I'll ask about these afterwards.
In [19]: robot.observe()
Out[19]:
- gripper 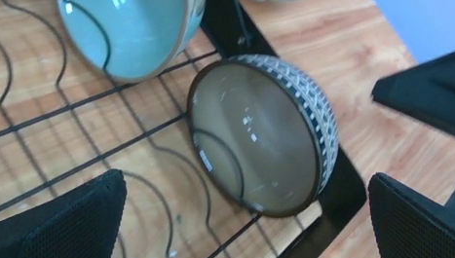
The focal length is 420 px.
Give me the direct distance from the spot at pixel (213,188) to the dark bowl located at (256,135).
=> Approx. 5cm.
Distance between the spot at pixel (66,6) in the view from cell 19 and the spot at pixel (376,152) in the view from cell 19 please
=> Approx. 33cm.
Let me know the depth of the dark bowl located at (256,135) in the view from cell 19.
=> Approx. 31cm.
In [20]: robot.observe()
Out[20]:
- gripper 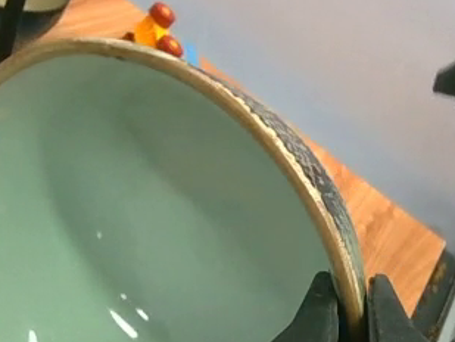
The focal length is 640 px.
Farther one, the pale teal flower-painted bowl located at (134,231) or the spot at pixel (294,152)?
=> The pale teal flower-painted bowl located at (134,231).
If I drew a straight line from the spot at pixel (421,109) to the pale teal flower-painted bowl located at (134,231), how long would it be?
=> Approx. 62cm.
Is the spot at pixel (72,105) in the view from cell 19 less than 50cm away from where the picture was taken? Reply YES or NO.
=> YES.
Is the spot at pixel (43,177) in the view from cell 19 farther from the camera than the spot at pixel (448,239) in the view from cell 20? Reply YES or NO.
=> NO.
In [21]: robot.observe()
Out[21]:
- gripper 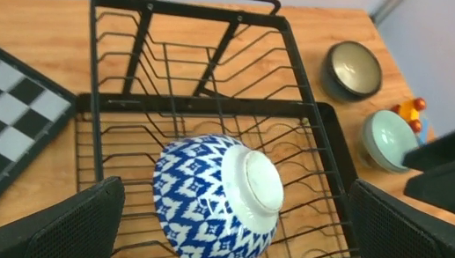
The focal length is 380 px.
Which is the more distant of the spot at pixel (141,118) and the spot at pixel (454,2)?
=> The spot at pixel (454,2).
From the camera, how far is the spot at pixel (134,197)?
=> Approx. 52cm.
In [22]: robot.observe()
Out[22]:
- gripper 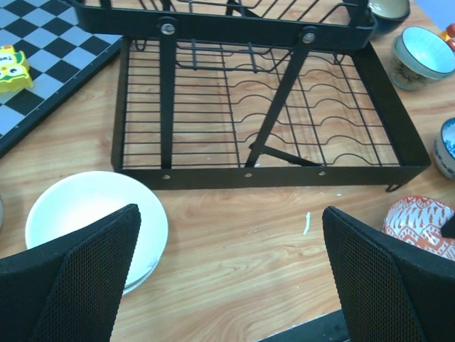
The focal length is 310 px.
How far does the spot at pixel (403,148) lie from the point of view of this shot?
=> Approx. 45cm.
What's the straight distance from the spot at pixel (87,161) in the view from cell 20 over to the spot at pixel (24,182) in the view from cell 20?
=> Approx. 2cm.
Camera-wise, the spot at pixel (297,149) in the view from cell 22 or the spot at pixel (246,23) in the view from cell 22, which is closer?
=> The spot at pixel (246,23) in the view from cell 22.
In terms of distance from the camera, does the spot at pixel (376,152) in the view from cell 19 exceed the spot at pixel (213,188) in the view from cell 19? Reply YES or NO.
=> YES.
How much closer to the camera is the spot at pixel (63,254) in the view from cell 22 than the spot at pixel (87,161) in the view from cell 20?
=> 9cm.
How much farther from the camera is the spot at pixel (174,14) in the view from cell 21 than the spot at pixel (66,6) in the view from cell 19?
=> 9cm.
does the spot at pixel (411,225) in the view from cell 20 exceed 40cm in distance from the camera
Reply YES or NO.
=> YES.
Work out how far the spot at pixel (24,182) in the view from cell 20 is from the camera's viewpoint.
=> Approx. 18cm.
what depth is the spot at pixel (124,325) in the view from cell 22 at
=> Approx. 32cm.
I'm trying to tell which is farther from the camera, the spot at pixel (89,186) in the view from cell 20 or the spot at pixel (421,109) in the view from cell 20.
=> The spot at pixel (421,109) in the view from cell 20.
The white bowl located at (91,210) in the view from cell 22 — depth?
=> Approx. 31cm.
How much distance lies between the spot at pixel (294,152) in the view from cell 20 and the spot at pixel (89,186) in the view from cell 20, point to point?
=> Approx. 8cm.
